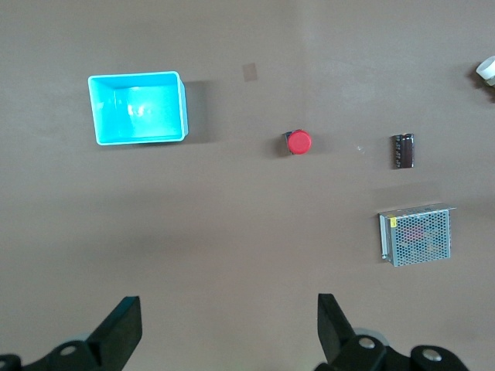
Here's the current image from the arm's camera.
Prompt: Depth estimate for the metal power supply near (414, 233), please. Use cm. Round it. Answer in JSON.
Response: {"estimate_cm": 56}

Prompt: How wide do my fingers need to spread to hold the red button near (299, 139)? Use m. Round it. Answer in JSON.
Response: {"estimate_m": 0.04}

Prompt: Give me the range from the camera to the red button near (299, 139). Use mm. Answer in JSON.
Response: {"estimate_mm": 485}

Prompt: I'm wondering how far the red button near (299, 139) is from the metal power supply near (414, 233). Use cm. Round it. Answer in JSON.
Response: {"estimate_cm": 29}

